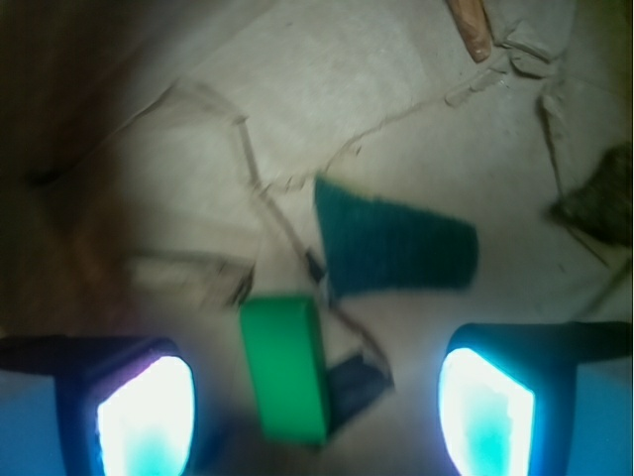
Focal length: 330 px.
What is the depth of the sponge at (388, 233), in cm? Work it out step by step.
Real size ≈ 4.8 cm
Edge pixels: (322, 238), (473, 227)
Size in pixels = sqrt((473 - 322)^2 + (238 - 227)^2) = 151 px
Distance = focal length * real size / size in pixels = 330 * 4.8 / 151 = 10.5 cm
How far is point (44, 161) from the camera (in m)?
0.133
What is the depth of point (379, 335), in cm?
14.0
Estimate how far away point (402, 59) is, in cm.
11.6
